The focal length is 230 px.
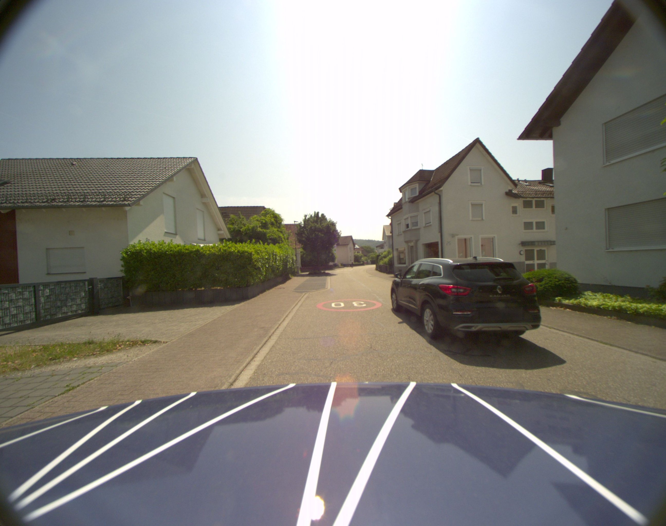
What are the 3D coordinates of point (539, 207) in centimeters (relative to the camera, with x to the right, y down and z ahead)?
(1605, -454, 1824)

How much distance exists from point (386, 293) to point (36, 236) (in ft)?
50.8

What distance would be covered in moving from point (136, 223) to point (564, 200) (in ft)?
57.9

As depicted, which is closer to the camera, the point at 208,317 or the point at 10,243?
the point at 208,317

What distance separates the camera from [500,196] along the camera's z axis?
56.5 ft

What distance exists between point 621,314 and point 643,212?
3.83 meters

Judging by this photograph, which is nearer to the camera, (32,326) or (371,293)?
(32,326)

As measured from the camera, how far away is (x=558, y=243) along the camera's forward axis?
8.94 meters

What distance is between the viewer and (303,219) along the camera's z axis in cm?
3146

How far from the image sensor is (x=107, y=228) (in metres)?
9.96

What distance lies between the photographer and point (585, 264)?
8.07m

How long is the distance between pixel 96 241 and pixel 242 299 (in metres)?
6.55

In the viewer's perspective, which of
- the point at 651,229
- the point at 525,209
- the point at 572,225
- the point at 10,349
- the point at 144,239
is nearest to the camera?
the point at 10,349

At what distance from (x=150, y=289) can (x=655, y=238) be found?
17037 millimetres

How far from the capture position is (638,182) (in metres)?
6.69

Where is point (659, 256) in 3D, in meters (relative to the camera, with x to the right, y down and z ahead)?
(8.86, -0.25, 6.38)

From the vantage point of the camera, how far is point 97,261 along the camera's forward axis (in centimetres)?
996

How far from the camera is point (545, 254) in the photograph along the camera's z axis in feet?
58.8

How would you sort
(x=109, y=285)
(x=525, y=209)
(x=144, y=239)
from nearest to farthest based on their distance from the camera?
(x=109, y=285)
(x=144, y=239)
(x=525, y=209)

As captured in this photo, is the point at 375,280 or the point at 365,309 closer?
the point at 365,309

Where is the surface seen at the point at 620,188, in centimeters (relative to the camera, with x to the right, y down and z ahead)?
(868, -233, 709)

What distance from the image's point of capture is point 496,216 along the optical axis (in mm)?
17152

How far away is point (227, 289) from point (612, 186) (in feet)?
50.4
